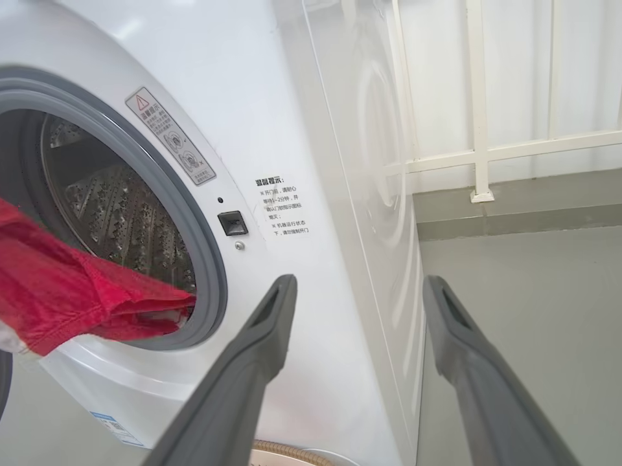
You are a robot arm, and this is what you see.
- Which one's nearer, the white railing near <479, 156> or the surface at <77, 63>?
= surface at <77, 63>
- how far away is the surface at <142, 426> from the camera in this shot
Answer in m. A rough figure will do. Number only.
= 0.56
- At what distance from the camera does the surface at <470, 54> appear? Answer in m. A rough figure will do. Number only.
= 0.83
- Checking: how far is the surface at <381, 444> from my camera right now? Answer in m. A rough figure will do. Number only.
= 0.36
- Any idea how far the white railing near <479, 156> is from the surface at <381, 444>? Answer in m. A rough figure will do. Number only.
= 0.86
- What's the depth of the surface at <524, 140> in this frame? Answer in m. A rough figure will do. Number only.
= 0.94
